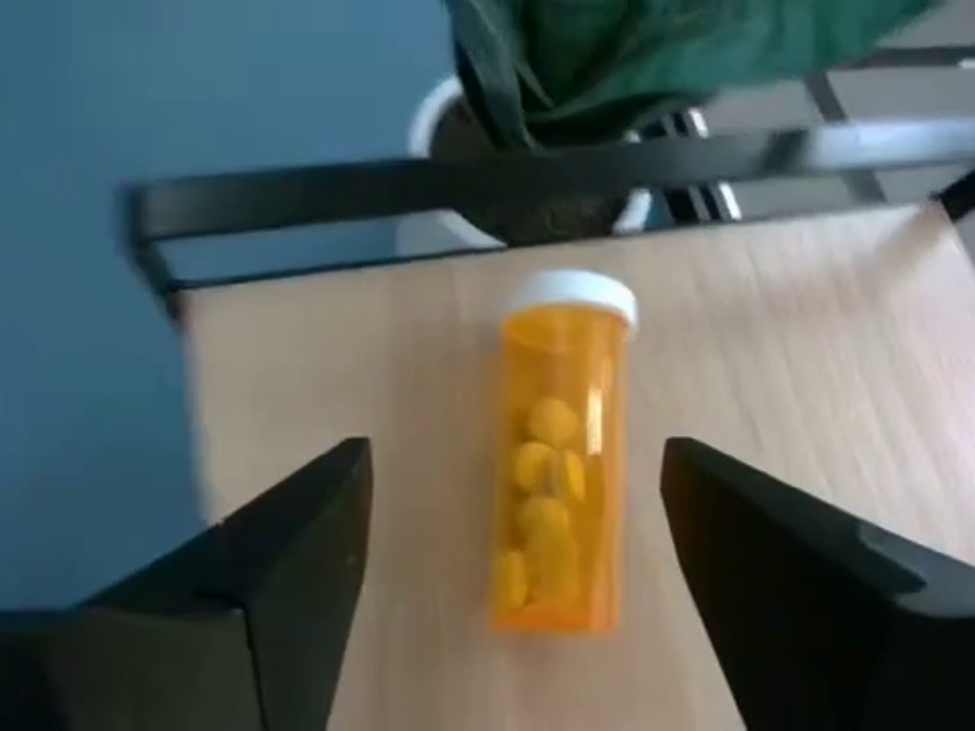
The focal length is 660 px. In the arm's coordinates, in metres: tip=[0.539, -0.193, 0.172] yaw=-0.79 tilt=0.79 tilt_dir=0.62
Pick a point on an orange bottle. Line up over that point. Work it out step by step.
Orange bottle: pixel (553, 457)
Spot straight below the gripper: (521, 486)
Error right in the image ≈ 0.006 m
Error up in the image ≈ 0.005 m
Image right, in the arm's axes = (cos(yaw), sin(yaw)) = (cos(-0.79), sin(-0.79)) = (0.704, -0.710)
Image up, in the arm's axes = (-sin(yaw), cos(yaw)) = (0.710, 0.704)
Move = error right · image right + error up · image up = 0.006 · (0.704, -0.710) + 0.005 · (0.710, 0.704) = (0.008, -0.001) m
New position = tip + move = (0.539, -0.193) + (0.008, -0.001) = (0.547, -0.194) m
Distance to move = √(0.008² + (-0.001)²) = 0.008 m
Lined up before the move (within 0.02 m)? 0.008 < 0.02, so yes
